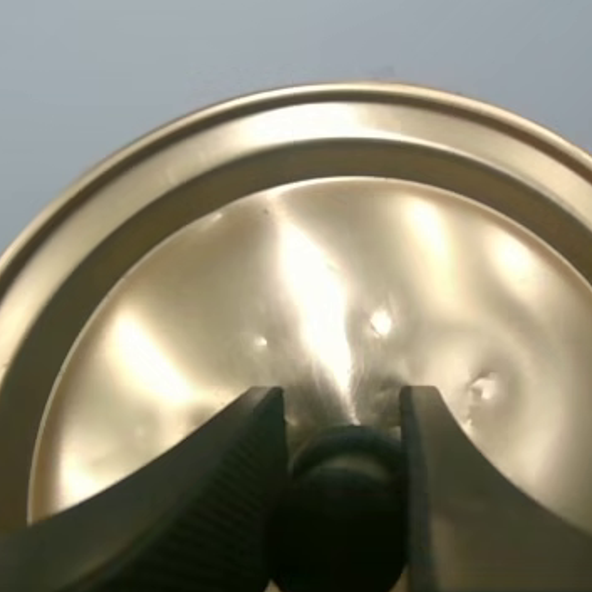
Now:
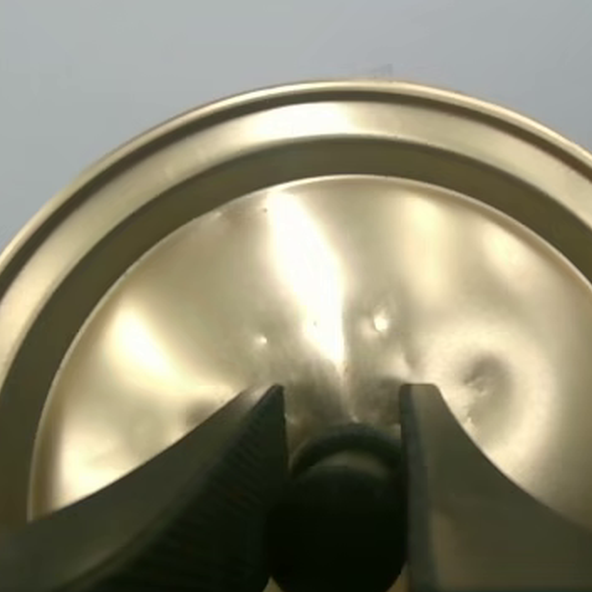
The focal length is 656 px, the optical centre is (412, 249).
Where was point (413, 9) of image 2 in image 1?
out of view
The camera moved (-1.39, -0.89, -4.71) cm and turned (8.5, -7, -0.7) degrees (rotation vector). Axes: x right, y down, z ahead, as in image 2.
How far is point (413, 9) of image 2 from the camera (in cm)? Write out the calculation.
In image 1: out of view, so can't triangulate
Estimated depth: about 36.2 cm
